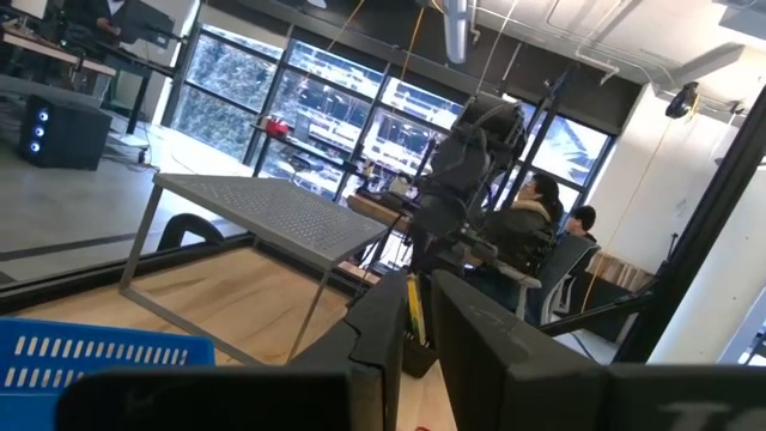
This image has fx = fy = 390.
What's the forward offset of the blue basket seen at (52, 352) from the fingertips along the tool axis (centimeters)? 14.4
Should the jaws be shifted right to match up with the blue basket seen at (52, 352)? no
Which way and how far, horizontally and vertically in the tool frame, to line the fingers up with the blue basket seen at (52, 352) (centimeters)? left 26.7, down 14.2
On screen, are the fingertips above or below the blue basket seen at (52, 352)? above
